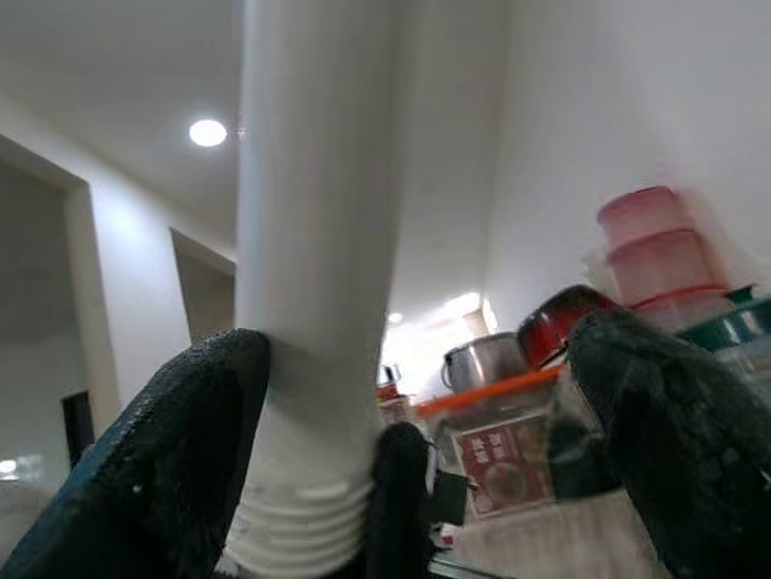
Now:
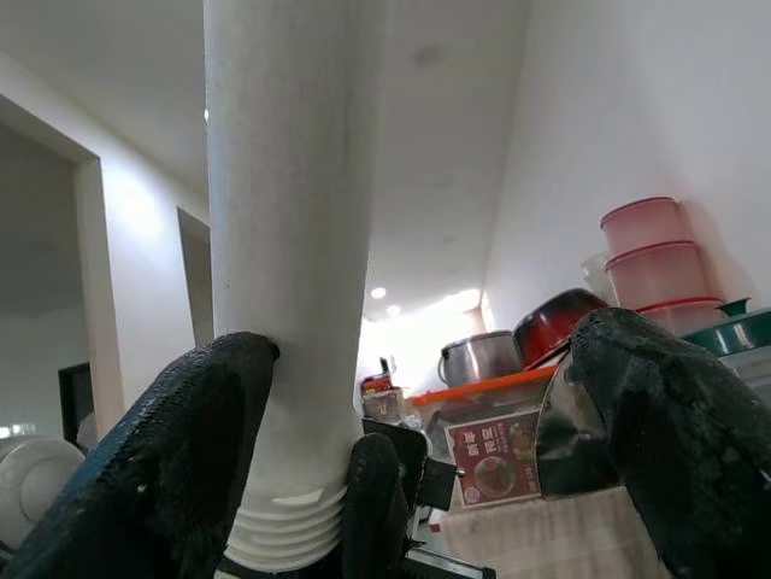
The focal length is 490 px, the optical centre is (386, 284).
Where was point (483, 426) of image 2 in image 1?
[491, 432]
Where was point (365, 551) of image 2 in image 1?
moved
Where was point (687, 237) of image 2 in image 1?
[686, 225]
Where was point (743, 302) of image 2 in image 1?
[748, 288]
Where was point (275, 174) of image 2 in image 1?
moved
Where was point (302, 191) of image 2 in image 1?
moved
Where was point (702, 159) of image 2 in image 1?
[697, 146]
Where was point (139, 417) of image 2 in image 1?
on the gripper
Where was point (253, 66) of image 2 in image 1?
moved
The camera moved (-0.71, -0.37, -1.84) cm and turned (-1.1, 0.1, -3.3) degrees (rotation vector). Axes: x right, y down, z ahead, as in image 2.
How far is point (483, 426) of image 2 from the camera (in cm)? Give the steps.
Match in image 1: (491, 432)
Lens distortion: small
With the camera's turn undone = (491, 432) rotated by (1.1, -0.1, 3.3) degrees = (481, 427)
Shift in x = 481 - 483 = -2 px, too small to triangulate
Depth ≈ 93.6 cm
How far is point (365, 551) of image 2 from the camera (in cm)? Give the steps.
Match in image 1: it moved, so can't triangulate
Depth ≈ 11.5 cm
